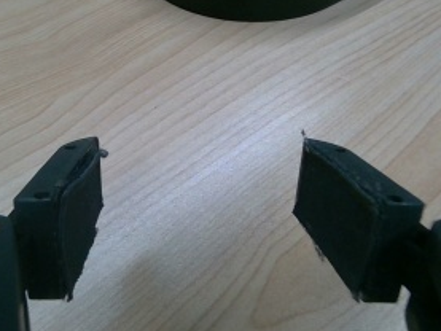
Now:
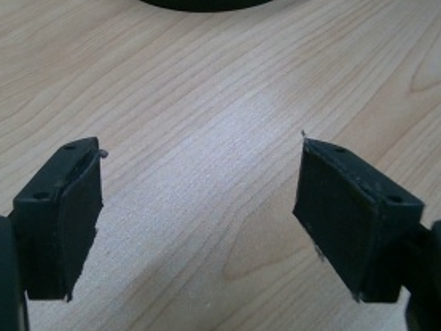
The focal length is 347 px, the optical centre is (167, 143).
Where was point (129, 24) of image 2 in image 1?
[159, 29]
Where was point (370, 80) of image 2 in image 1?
[420, 109]
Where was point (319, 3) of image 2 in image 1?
[364, 20]
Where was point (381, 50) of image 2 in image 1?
[433, 76]
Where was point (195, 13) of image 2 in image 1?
[229, 21]
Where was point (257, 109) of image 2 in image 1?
[294, 133]
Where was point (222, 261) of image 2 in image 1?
[251, 305]
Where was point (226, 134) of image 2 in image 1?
[260, 159]
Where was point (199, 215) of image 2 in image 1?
[228, 249]
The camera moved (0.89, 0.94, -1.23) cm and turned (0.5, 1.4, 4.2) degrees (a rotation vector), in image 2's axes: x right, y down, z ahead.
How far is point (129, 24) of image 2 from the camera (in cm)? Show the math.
Match in image 1: (159, 29)
Lens distortion: small
Without the rotation = (159, 29) rotated by (-0.5, -1.4, -4.2) degrees = (142, 33)
Shift in x = 142 − 129 = 13 px
Pixels from centre = 142 − 167 = -25 px
Depth = (focal length × move right − pixels from centre × move ahead) / shift = (347 × 0.89 − (-25) × (-1.23)) / 13 = (308.83 − 30.75) / 13 = 278.08 / 13 = 21.4 cm
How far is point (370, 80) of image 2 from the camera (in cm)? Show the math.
Match in image 1: (420, 109)
Lens distortion: small
Without the rotation = (420, 109) rotated by (-0.5, -1.4, -4.2) degrees = (404, 95)
Shift in x = 404 − 370 = 34 px
Pixels from centre = 404 − 167 = 237 px
Depth = (focal length × move right − pixels from centre × move ahead) / shift = (347 × 0.89 − 237 × (-1.23)) / 34 = (308.83 − (-291.51)) / 34 = 600.34 / 34 = 17.7 cm
